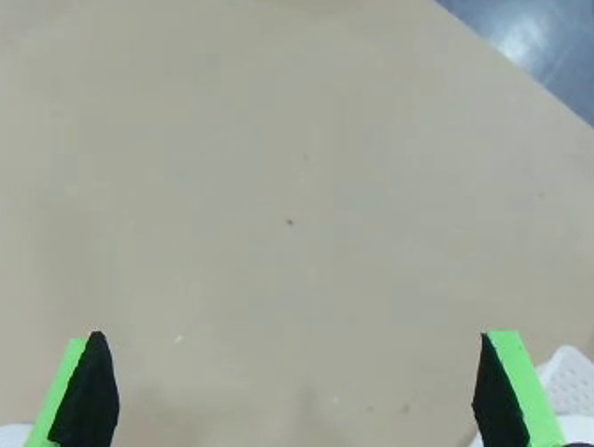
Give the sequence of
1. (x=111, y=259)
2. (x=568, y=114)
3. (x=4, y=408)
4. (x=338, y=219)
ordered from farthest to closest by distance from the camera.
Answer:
(x=568, y=114), (x=338, y=219), (x=111, y=259), (x=4, y=408)

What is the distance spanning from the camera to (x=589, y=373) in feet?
1.24

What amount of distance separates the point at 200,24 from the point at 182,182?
0.14 meters

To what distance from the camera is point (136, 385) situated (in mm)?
404

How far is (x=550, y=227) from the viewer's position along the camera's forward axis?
0.50m

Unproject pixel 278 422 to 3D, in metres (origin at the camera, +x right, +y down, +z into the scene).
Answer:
(-0.012, 0.131, 0.412)

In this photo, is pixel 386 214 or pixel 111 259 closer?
pixel 111 259

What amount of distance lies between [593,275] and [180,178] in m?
0.33

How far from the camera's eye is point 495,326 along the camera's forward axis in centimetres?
46.0

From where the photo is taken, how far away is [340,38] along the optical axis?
0.52 metres

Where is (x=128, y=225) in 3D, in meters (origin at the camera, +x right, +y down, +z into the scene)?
(-0.116, 0.002, 0.437)

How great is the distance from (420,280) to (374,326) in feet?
0.16

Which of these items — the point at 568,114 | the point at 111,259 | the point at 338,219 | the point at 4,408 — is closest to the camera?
the point at 4,408

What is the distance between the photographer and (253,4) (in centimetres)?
51.5

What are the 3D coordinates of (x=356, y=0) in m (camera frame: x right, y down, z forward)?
(0.052, -0.192, 0.535)

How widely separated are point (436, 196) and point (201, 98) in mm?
194

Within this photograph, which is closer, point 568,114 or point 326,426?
point 326,426

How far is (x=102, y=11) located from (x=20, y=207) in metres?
0.18

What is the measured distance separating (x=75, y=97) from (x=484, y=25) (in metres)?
1.48

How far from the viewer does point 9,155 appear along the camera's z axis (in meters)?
0.44

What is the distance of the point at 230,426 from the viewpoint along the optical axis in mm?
406

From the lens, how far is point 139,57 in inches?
18.92

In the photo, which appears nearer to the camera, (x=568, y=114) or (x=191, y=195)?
(x=191, y=195)
